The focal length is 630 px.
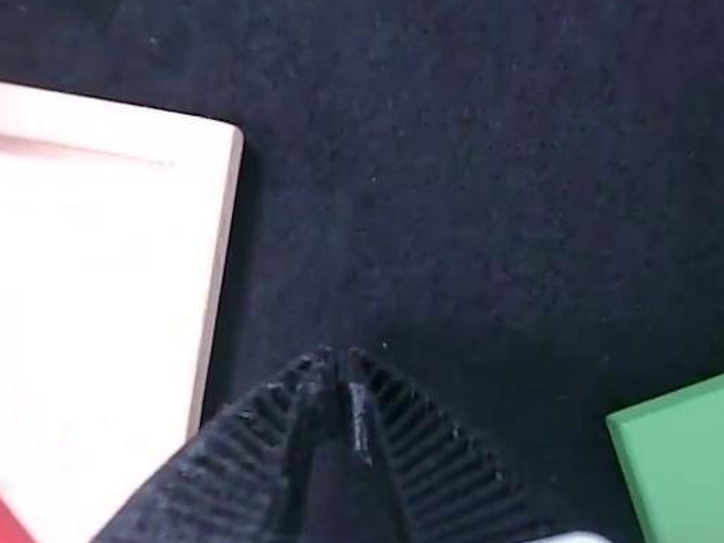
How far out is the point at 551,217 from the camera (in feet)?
0.446

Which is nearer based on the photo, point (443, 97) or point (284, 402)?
point (284, 402)

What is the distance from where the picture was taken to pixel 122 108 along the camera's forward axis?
13.3 centimetres

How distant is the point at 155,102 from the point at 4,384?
66 millimetres

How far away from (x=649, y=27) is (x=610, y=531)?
11.0 cm

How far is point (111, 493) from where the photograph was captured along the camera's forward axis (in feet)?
0.442

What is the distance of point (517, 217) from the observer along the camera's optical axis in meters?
0.136

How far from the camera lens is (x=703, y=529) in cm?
12.6

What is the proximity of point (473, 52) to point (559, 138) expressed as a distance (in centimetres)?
2.6

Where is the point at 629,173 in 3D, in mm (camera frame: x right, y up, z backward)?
(58, 21, -136)

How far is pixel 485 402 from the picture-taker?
136mm

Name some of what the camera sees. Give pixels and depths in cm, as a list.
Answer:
- green square (716,466): 12.6 cm

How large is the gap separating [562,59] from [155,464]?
0.399ft

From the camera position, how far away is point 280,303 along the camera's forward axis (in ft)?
0.445

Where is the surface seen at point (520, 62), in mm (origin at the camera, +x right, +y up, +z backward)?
(34, 45, -136)

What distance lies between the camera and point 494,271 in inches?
5.35
